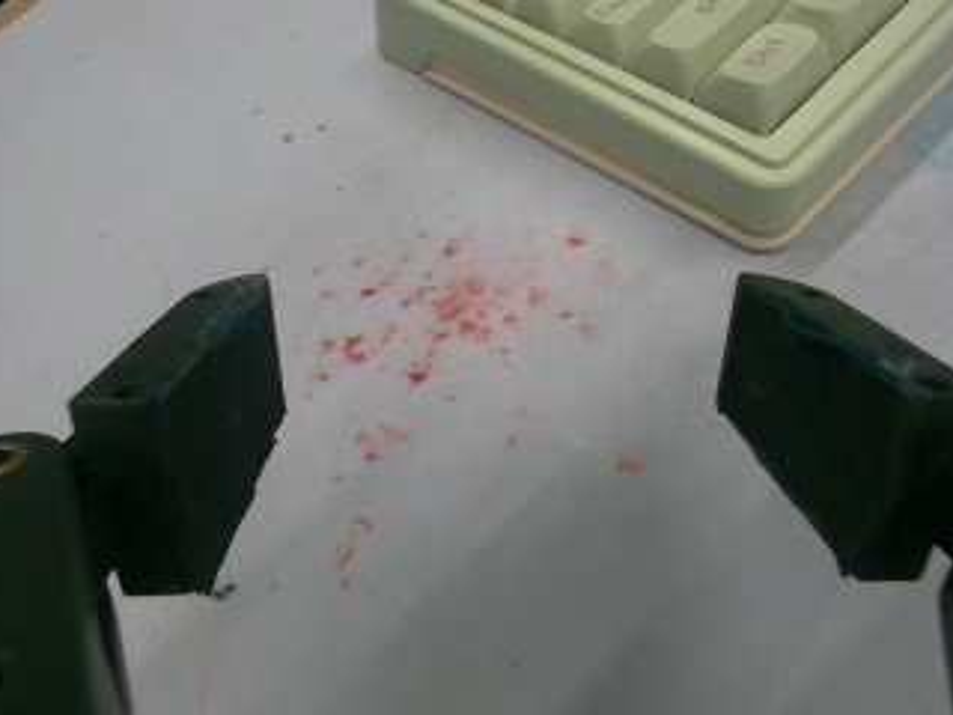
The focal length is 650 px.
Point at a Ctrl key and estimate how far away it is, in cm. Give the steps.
Position in the image: (775, 67)
Edges: (737, 49), (796, 108)
Apparent span = √((796 - 737)² + (108 - 49)²) = 83 px
Physical span ≈ 1.7 cm
Depth = focal length × physical span / apparent span = 650 × 1.7 / 83 = 13.3 cm
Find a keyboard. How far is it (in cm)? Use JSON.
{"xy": [728, 102], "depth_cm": 13.1}
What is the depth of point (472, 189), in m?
0.176
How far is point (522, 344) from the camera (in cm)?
14.8
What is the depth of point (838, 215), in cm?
13.9
